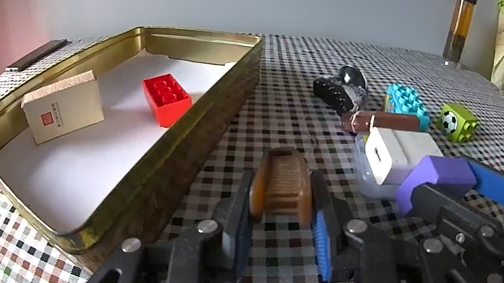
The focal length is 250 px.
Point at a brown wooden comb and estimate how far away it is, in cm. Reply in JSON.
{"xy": [282, 187], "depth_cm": 10.1}
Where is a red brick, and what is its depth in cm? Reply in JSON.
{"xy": [166, 93], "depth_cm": 20.3}
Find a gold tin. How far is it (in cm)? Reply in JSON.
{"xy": [206, 117], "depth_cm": 16.5}
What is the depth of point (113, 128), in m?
0.185
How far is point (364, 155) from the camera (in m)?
0.165
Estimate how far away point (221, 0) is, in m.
0.469
